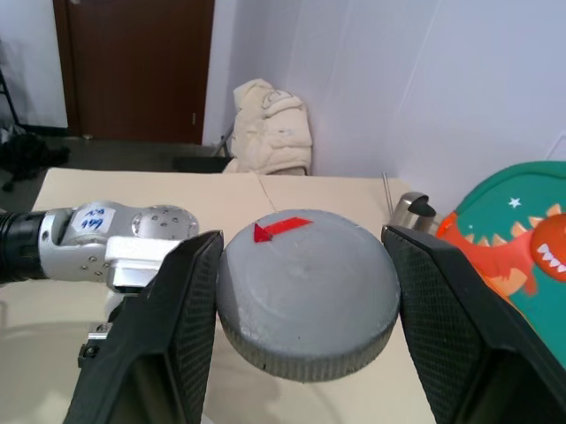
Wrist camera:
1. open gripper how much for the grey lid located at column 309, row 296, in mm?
45 millimeters
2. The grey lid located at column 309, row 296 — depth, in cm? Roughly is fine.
Roughly 8 centimeters from the viewpoint.
